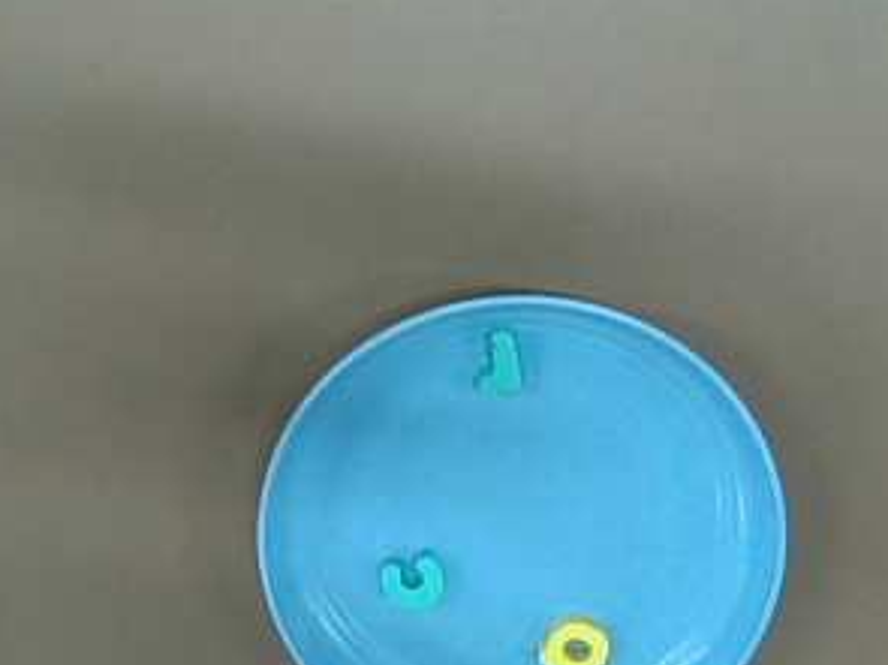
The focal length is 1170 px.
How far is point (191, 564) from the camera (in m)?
0.474
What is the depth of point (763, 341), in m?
0.442
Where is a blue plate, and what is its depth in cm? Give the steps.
Position in the image: (525, 528)
Endpoints: (260, 535), (784, 535)
Span in pixels = 784 − 260 = 524 px
Real span ≈ 19.7 cm
Distance = focal length × real span ÷ span in pixels = 1170 × 19.7 ÷ 524 = 44.0 cm
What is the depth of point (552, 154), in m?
0.428
